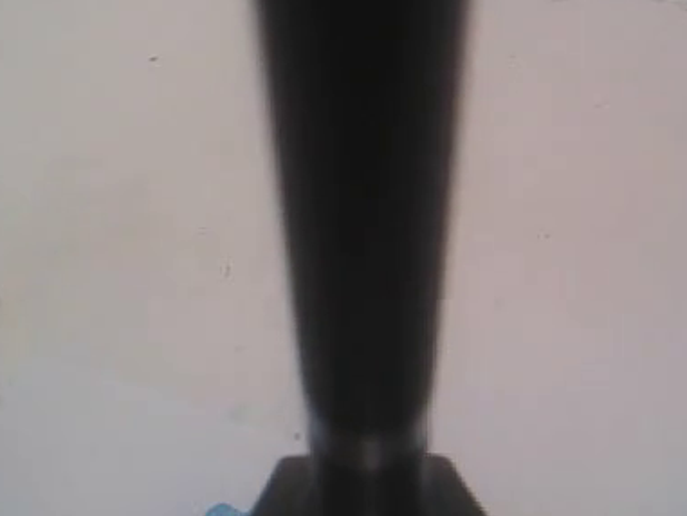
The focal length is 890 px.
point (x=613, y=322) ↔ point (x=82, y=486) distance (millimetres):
221
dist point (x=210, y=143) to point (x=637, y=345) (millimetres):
230
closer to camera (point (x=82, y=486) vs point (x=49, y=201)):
point (x=82, y=486)
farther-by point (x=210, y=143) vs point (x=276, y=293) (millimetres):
67
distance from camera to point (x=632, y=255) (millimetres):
390
